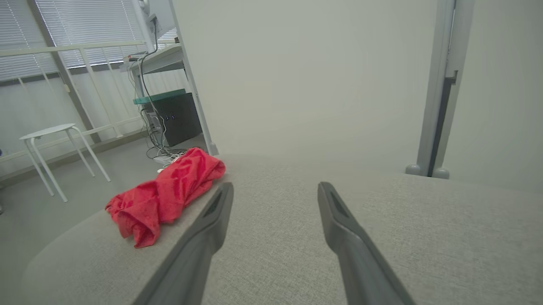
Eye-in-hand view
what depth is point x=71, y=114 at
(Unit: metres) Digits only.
2.03

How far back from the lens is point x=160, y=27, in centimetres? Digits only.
127

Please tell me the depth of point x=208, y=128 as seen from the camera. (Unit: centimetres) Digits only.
113

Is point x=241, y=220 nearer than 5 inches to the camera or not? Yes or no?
no

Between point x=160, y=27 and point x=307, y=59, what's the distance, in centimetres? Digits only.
113

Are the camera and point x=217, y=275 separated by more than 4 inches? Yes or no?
yes

